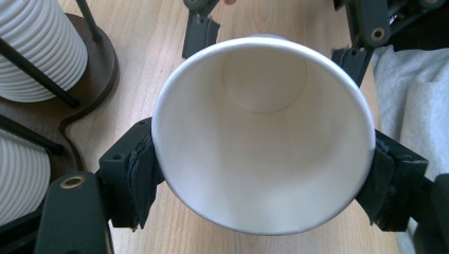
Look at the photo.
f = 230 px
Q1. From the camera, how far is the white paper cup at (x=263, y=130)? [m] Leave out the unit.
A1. 0.133

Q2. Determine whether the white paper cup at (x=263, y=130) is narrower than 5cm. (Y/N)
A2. N

